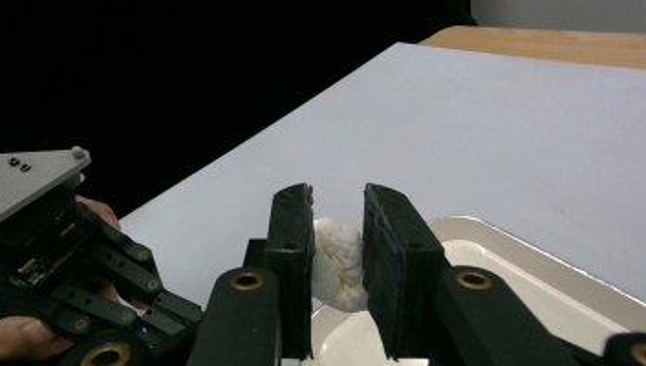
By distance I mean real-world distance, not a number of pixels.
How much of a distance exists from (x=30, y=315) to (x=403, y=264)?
0.736ft

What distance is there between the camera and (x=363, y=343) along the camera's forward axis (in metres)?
0.247

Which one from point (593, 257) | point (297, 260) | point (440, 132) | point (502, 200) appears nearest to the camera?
point (297, 260)

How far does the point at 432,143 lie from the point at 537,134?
3.41 inches

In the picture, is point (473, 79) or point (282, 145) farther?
point (282, 145)

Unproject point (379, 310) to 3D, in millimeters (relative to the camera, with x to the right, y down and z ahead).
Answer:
(12, 28, 88)

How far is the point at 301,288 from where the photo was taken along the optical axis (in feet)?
0.249

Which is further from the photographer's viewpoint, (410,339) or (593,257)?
(593,257)

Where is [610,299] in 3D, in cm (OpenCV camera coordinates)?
(14.4, 5.9, 20.5)

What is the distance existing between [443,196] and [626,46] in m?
0.271

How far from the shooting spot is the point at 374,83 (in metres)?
0.540

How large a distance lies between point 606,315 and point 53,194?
29.8cm

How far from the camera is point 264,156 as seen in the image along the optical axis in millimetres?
497

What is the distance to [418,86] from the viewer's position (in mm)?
487

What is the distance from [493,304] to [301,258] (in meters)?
0.034

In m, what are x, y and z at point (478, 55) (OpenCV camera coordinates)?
(0.187, -0.153, 0.491)

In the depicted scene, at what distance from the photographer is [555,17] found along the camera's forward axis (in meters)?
0.948

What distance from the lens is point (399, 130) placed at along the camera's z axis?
1.395ft

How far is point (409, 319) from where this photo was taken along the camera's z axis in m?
0.077

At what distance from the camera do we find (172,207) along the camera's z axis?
483 millimetres

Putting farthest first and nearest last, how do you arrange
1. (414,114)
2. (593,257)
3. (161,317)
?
(414,114) > (593,257) > (161,317)

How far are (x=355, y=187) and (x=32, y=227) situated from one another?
0.256 meters
